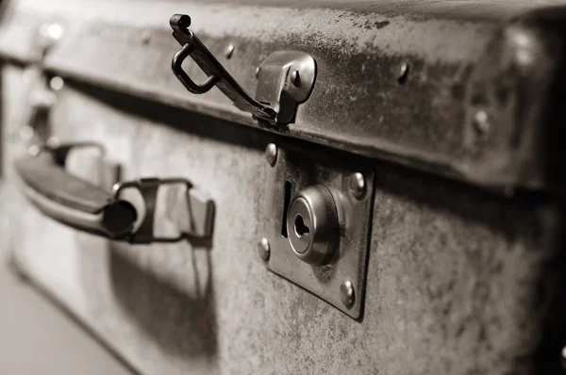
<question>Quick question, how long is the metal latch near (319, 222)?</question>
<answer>Best guess, 0.048 metres.</answer>
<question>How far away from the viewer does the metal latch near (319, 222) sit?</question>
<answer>It's roughly 0.294 metres from the lens.</answer>
